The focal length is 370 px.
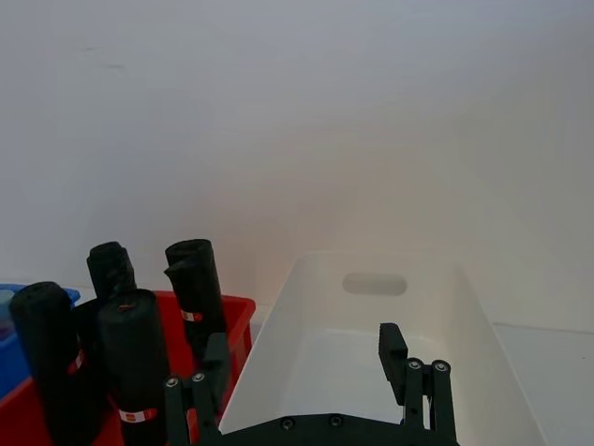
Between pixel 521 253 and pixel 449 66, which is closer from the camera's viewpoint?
pixel 449 66

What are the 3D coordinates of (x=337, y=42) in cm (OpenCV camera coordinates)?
(4.6, -20.4, 41.6)

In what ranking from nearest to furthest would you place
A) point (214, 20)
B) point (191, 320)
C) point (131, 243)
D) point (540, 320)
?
1. point (191, 320)
2. point (214, 20)
3. point (540, 320)
4. point (131, 243)

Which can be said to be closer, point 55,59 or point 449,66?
point 449,66

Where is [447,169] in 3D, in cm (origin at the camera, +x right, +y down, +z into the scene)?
(17.9, -6.4, 43.8)

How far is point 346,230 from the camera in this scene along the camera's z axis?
0.498m

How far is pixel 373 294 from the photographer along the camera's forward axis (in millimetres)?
473

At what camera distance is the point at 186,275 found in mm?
367

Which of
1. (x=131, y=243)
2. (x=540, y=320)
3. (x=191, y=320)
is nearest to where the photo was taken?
(x=191, y=320)

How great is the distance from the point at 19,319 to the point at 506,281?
52.4 cm

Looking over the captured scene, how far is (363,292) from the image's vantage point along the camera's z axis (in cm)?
47.6

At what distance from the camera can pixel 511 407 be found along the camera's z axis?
0.873 feet

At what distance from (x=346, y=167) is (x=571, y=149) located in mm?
246

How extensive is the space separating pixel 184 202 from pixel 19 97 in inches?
11.12

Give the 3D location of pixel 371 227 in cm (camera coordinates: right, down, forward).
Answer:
(9.8, 0.6, 48.8)

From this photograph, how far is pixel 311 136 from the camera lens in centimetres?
46.2

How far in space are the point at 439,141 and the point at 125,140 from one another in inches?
16.58

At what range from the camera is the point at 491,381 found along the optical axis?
0.307 m

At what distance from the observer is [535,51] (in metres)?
0.375

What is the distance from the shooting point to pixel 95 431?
0.354 m

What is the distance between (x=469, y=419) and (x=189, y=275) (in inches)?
11.98

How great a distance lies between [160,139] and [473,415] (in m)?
0.491
